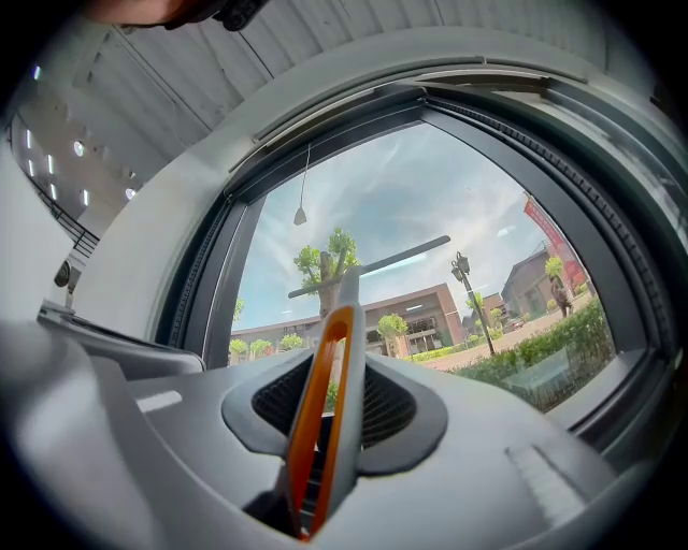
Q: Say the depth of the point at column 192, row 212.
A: about 45.2 centimetres
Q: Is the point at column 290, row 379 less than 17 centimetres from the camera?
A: yes
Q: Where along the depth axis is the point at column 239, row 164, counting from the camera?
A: about 60.6 centimetres
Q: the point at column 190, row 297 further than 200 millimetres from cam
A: yes
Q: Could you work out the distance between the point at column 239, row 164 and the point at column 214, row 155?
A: about 15.8 centimetres
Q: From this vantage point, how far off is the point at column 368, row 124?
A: about 38.9 centimetres
